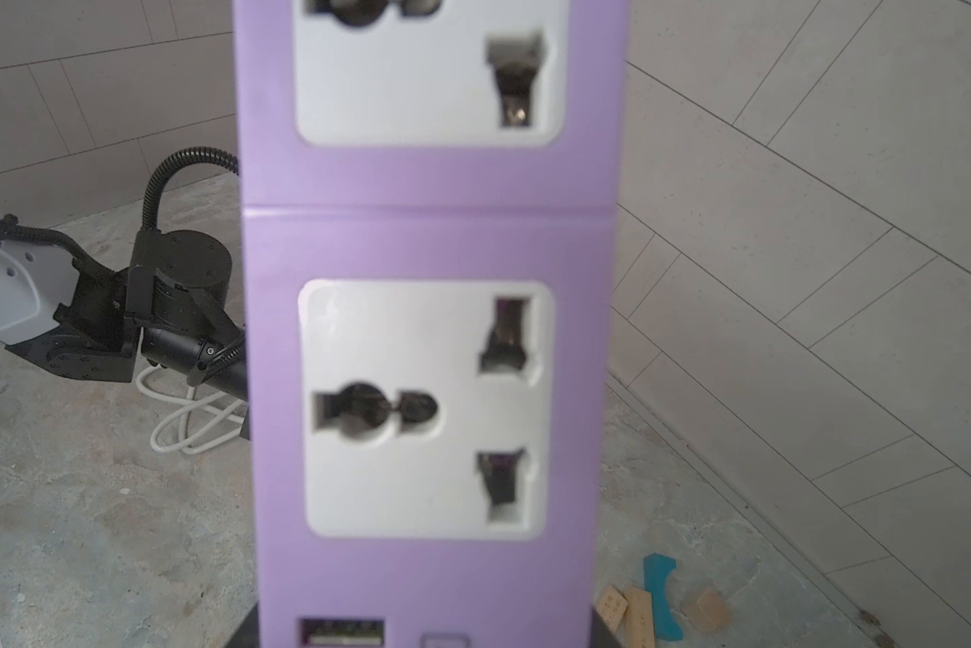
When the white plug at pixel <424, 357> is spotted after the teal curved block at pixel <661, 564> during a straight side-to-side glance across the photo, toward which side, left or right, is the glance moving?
left
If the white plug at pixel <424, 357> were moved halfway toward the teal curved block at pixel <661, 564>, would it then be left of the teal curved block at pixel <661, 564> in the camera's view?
yes
